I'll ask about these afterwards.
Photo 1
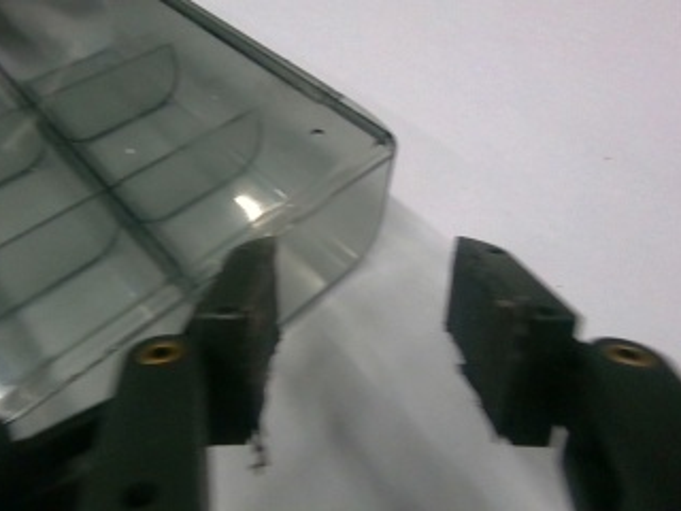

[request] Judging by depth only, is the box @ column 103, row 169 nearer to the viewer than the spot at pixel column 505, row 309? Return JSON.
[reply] {"answer": false}
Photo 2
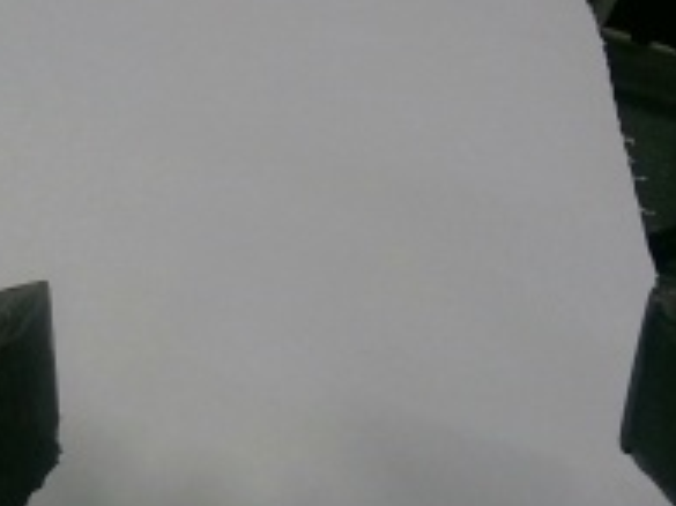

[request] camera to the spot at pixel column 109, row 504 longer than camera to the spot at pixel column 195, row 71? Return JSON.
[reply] {"answer": false}
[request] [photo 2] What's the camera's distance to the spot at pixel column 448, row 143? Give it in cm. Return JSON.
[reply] {"answer_cm": 25.7}
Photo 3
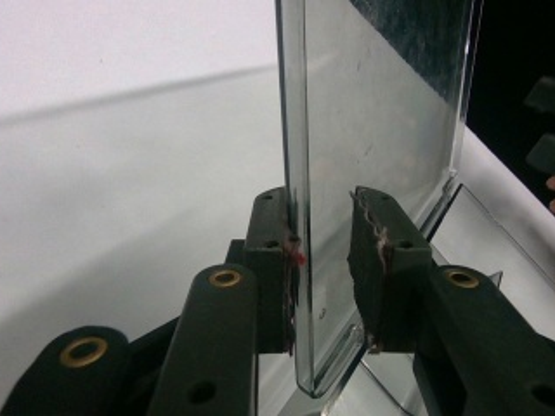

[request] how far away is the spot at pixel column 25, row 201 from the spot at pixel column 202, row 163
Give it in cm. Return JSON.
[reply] {"answer_cm": 7.8}
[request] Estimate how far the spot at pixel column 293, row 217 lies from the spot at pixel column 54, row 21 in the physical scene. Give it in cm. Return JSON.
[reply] {"answer_cm": 18.2}
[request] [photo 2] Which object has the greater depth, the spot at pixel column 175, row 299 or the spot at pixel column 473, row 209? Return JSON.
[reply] {"answer": "spot at pixel column 473, row 209"}
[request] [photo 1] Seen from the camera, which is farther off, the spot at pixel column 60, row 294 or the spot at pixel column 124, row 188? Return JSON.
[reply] {"answer": "spot at pixel column 124, row 188"}
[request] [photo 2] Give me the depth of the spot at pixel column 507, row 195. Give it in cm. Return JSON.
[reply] {"answer_cm": 24.3}
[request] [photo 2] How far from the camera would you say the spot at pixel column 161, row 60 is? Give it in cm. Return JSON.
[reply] {"answer_cm": 25.0}
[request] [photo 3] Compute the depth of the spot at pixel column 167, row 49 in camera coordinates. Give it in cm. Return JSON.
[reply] {"answer_cm": 22.5}
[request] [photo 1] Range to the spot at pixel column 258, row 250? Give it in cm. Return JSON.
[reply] {"answer_cm": 9.3}
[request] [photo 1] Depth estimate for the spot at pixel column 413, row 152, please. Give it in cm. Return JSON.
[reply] {"answer_cm": 19.7}
